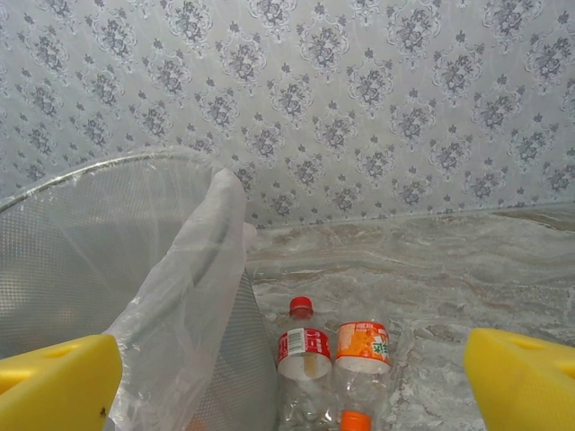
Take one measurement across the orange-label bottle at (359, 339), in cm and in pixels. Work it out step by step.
Actual size ≈ 5.4 cm
Edges: (339, 337), (387, 344)
Size in pixels = √((387 − 339)² + (344 − 337)²) = 49 px
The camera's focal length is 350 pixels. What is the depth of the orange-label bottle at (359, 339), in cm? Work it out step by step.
Depth = focal length × actual size ÷ size in pixels = 350 × 5.4 ÷ 49 = 38.6 cm
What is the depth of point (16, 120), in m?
0.603
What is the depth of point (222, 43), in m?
0.486
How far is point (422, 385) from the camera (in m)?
0.390
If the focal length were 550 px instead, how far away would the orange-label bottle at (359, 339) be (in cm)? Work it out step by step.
Depth = focal length × actual size ÷ size in pixels = 550 × 5.4 ÷ 49 = 60.6 cm
